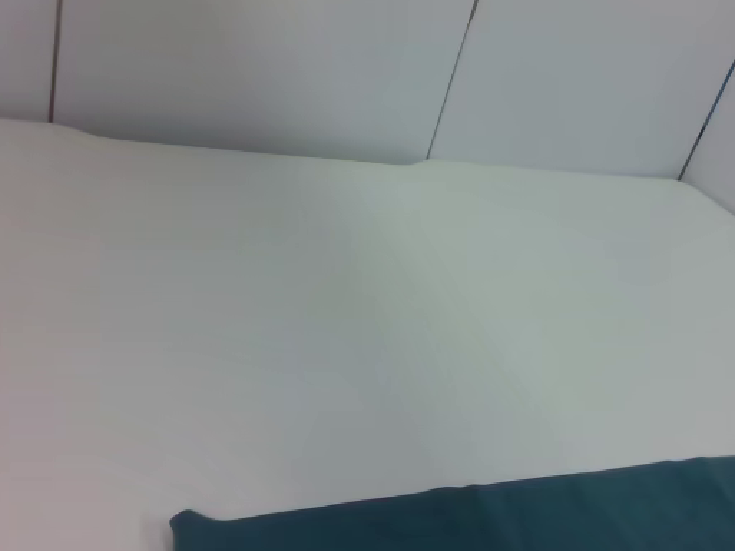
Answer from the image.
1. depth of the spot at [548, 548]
490 millimetres.
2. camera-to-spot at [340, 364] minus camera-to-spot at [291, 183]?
-232 millimetres.
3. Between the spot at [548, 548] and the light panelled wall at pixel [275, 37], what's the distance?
540 millimetres.
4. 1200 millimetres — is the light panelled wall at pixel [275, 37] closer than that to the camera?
Yes.
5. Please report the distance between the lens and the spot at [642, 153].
1098 millimetres.
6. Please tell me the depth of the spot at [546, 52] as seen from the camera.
957 millimetres.
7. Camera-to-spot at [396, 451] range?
532 millimetres.
